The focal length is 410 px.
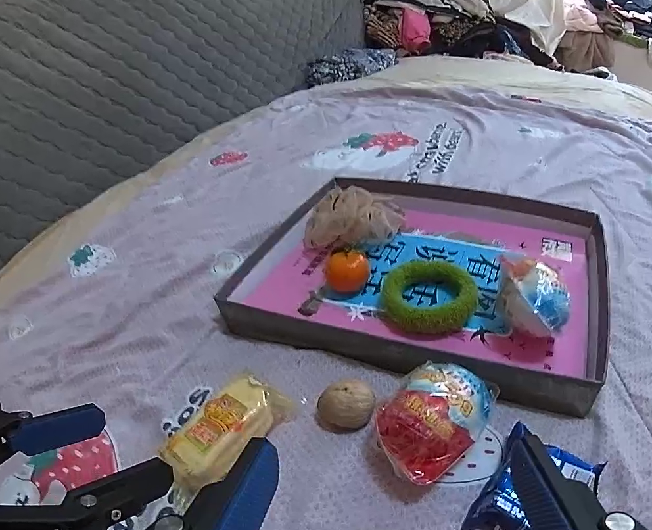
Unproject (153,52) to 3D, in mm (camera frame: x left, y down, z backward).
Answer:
(429, -521, -812)

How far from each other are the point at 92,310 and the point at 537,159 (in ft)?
1.984

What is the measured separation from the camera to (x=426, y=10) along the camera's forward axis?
160.4cm

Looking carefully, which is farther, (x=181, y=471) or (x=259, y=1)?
(x=259, y=1)

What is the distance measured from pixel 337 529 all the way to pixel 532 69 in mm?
1557

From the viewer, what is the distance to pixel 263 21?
110.8 centimetres

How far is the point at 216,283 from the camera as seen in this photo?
0.389 m

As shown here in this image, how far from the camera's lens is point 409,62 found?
1404 millimetres

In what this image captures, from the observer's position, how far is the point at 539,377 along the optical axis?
0.209 meters

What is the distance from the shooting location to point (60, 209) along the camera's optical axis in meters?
0.671

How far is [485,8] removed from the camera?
5.378 ft

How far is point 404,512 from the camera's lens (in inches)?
7.00

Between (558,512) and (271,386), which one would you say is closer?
(558,512)

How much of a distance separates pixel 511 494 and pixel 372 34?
6.092ft

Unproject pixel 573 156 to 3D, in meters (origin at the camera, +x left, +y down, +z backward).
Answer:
(-0.357, -0.180, -0.509)

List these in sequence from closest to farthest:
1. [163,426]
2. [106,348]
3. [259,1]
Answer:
[163,426] → [106,348] → [259,1]

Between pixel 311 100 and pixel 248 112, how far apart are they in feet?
0.846

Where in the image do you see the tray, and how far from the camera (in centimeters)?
(401, 345), 25.2 centimeters
